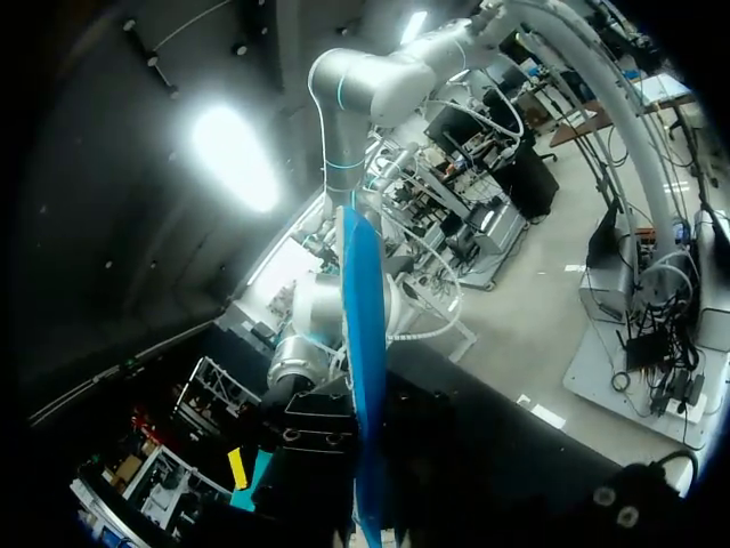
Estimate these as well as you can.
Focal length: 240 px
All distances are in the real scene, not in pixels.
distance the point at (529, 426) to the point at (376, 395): 31.7cm.
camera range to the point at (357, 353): 7.4cm.
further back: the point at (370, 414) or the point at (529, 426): The point at (529, 426).
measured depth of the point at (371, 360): 7.5cm.
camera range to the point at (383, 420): 7.2cm.
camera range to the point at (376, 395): 7.3cm.
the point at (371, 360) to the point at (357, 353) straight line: 0.5cm.
